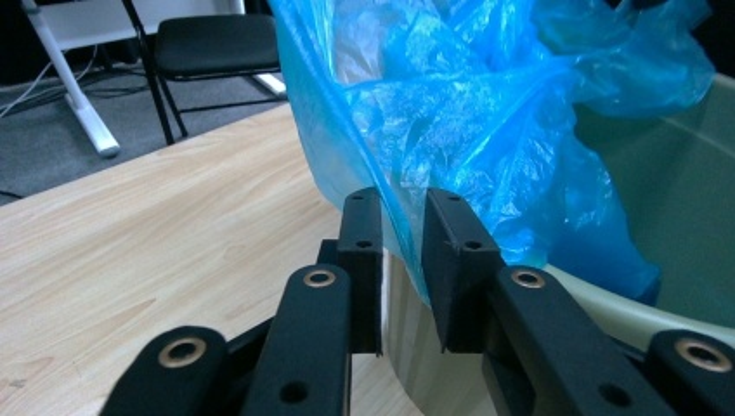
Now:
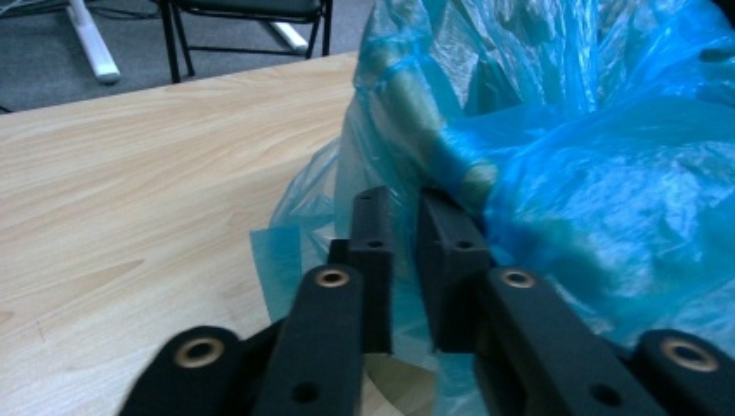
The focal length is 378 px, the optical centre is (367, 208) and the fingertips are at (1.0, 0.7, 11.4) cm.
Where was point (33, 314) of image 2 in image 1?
[69, 356]
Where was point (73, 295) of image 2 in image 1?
[100, 336]
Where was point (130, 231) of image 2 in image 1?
[142, 276]
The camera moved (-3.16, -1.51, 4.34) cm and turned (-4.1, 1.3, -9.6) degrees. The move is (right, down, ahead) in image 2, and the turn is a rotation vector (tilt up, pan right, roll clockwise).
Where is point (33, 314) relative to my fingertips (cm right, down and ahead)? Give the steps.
In image 1: (69, 356)
Lens distortion: small
Without the rotation = (69, 356) rotated by (4.1, -1.3, 9.6) degrees = (43, 276)
Shift in y = 276 - 314 = -38 px
Pixels from centre = 276 - 208 = 68 px
Depth = (focal length × move down - pixels from centre × move ahead) / shift = (378 × (-1.51) - 68 × 4.34) / (-38) = (-570.78 - 295.12) / (-38) = -865.9 / (-38) = 22.8 cm
Right of the camera ≈ -20.4 cm
Down from the camera ≈ 6.5 cm
Offset = (right, down, depth) - fingertips = (-20.4, 6.5, 22.8) - (1.0, 0.7, 11.4) = (-21.4, 5.8, 11.4) cm
Between the fingers? no
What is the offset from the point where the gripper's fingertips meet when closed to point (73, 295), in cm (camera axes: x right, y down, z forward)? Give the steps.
In image 1: (100, 336)
Lens distortion: small
Without the rotation = (100, 336) rotated by (4.1, -1.3, 9.6) degrees = (76, 262)
Shift in y = 262 - 295 = -33 px
Pixels from centre = 262 - 208 = 54 px
Depth = (focal length × move down - pixels from centre × move ahead) / shift = (378 × (-1.51) - 54 × 4.34) / (-33) = (-570.78 - 234.36) / (-33) = -805.14 / (-33) = 24.4 cm
Right of the camera ≈ -19.2 cm
Down from the camera ≈ 5.7 cm
Offset = (right, down, depth) - fingertips = (-19.2, 5.7, 24.4) - (1.0, 0.7, 11.4) = (-20.2, 5.0, 13.0) cm
Between the fingers? no
